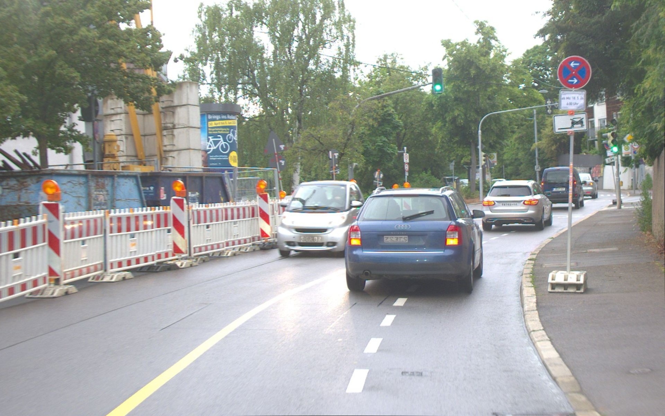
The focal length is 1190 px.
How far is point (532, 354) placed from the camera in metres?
10.5

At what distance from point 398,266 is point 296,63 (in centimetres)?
4172

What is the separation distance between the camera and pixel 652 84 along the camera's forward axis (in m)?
23.1

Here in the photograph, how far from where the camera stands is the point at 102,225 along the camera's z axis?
18.0m

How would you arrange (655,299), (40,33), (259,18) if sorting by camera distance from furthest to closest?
(259,18) → (40,33) → (655,299)

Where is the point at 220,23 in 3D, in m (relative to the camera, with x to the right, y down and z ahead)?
(-5.32, -8.70, 57.65)

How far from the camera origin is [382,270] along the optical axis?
1509 cm

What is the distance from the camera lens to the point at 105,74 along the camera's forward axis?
85.7 feet

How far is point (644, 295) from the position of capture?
14.1 m

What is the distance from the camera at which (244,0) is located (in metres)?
57.5

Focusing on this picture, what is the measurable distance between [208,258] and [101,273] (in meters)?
4.86

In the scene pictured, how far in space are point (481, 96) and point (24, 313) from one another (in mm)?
65017

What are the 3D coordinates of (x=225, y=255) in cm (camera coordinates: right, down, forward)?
(-217, 107, 2455)

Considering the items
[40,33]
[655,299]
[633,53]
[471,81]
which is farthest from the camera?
[471,81]

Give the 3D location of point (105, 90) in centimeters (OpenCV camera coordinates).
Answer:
(-509, -254, 2681)

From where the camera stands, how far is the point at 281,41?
57.0 meters

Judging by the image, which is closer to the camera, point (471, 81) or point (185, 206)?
point (185, 206)

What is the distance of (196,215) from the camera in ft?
70.7

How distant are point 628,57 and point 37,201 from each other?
12.1 meters

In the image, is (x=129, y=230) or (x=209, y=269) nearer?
(x=129, y=230)

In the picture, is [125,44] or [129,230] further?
[125,44]

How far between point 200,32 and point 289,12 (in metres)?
4.81

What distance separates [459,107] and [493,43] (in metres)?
5.35
